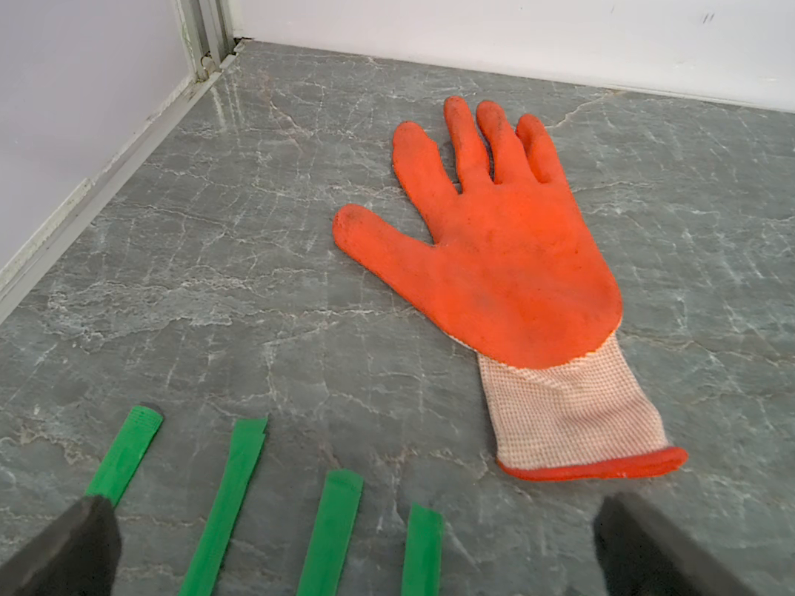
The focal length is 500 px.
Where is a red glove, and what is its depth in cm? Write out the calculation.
Pixel: (511, 282)
Edges: (412, 122), (573, 478)
Size in the image = sqrt((573 - 412)^2 + (478 - 122)^2) = 391 px
Actual size ≈ 20.7 cm
Distance = focal length * actual size / size in the image = 500 * 20.7 / 391 = 26.5 cm
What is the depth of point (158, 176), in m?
0.319
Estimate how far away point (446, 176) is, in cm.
29.5
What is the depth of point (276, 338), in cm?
23.7
